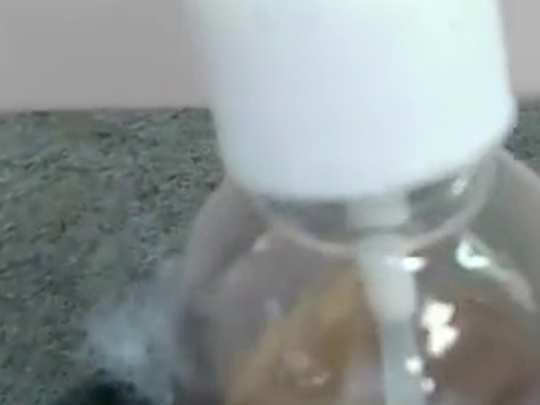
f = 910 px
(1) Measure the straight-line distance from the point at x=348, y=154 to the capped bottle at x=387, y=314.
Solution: 0.021 metres
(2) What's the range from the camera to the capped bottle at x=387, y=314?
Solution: 0.102 metres
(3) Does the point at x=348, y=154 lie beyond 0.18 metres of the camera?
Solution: No
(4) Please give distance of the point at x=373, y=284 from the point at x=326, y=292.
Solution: 0.005 metres
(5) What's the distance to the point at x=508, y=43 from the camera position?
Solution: 0.234 metres
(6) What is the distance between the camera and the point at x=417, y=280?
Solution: 0.102 metres
